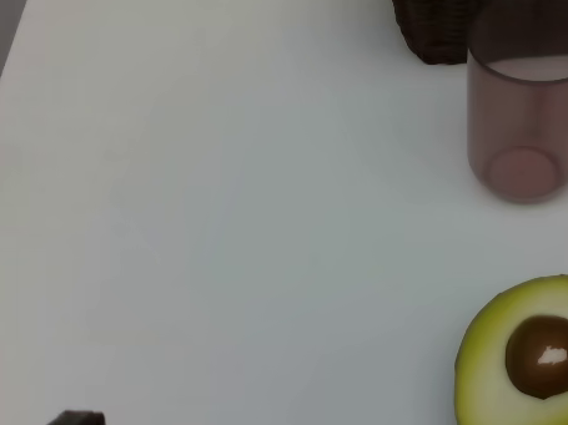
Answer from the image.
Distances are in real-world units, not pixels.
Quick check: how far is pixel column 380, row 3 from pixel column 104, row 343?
about 10.8 inches
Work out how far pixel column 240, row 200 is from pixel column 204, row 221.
about 0.9 inches
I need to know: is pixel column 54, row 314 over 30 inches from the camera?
no
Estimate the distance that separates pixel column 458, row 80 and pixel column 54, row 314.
about 10.1 inches
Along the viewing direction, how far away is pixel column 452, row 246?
about 14.6 inches
